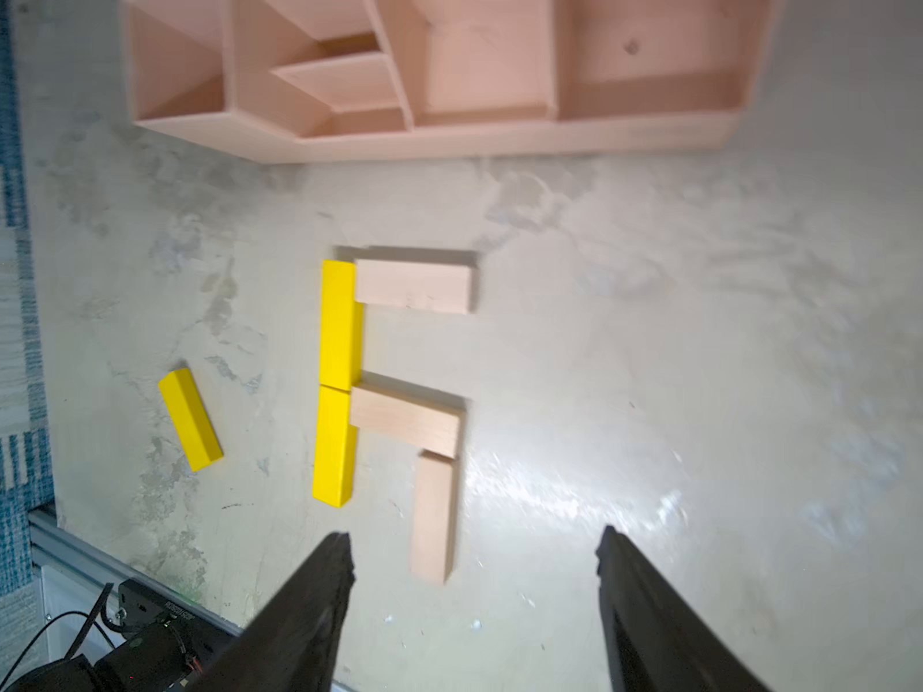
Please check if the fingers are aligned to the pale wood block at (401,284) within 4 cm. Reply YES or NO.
NO
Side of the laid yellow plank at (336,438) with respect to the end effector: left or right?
left
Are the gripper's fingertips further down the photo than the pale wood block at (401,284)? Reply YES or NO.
YES
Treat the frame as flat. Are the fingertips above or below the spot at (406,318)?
below
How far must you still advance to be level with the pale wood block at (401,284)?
7.7 in
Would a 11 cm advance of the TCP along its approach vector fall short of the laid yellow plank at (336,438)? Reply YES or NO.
YES
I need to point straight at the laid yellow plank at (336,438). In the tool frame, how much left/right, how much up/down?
left by 4.4 in and down by 4.4 in
